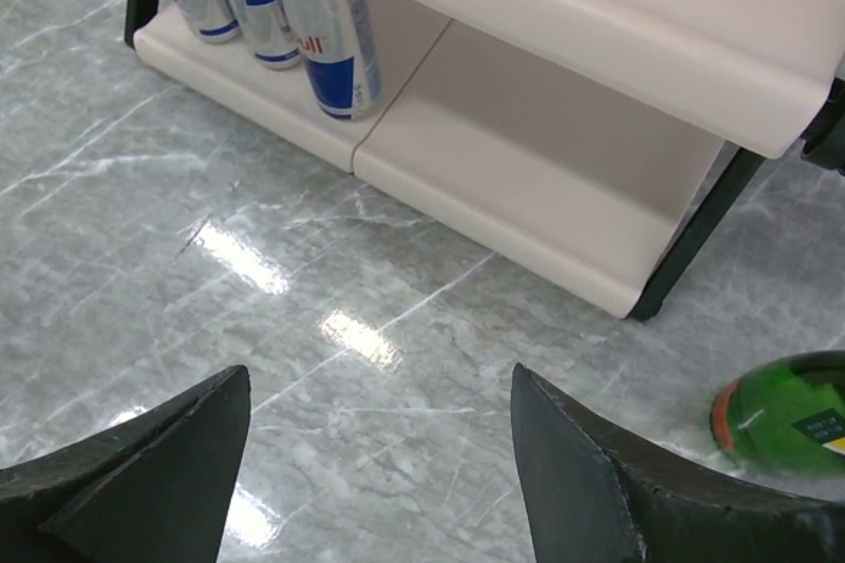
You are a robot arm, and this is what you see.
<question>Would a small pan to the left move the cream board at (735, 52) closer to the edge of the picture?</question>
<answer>yes</answer>
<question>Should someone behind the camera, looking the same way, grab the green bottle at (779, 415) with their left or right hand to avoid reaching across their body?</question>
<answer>right</answer>
